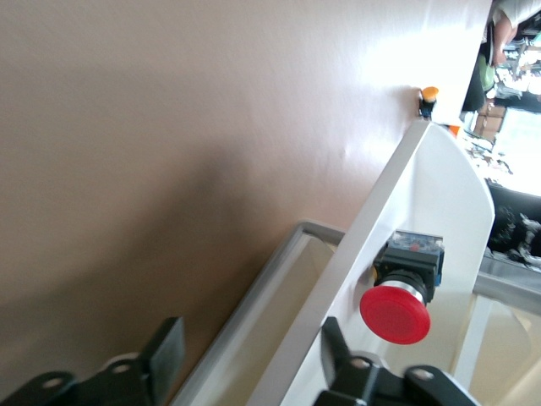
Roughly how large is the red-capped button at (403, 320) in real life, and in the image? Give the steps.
Physical span ≈ 3.9 cm
Opposite edges: (366, 291), (423, 337)
Span in the image = √((423 - 366)² + (337 - 291)²) = 73 px
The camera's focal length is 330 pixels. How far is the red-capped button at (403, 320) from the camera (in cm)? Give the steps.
Depth = focal length · physical span / span in the image = 330 · 3.9 / 73 = 17.6 cm
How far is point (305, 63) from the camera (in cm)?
34.6
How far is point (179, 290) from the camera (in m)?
0.288
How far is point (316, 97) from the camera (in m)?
0.383
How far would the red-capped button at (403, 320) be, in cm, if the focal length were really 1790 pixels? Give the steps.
Depth = focal length · physical span / span in the image = 1790 · 3.9 / 73 = 95.6 cm
